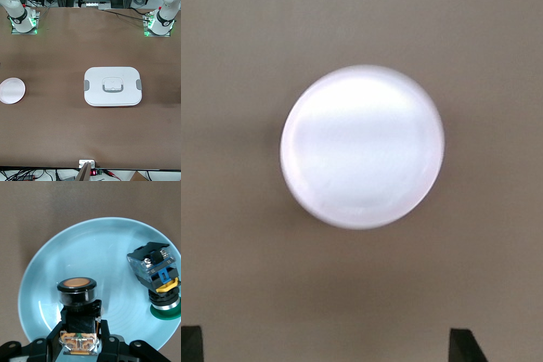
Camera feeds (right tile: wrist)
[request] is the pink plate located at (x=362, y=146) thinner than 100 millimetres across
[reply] No
